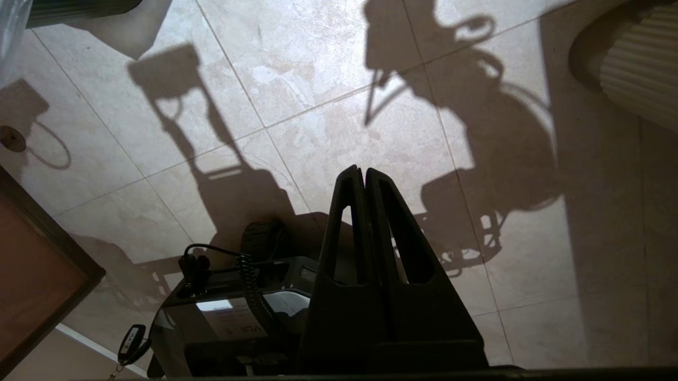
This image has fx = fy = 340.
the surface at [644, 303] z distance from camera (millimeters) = 774
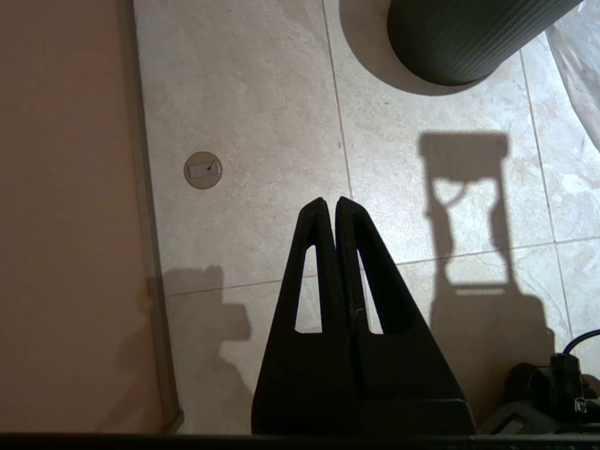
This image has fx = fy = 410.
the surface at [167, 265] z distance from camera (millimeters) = 616
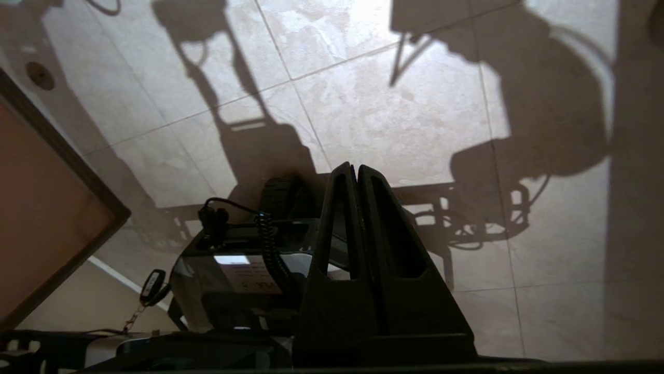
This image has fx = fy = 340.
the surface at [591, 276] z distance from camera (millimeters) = 730
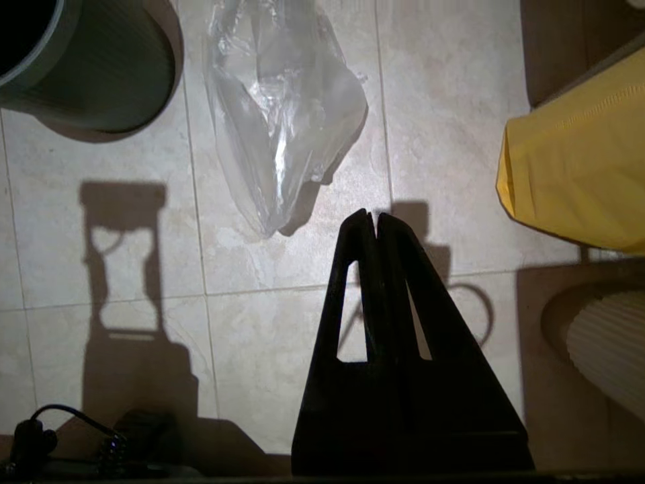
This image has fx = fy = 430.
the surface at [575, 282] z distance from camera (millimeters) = 631
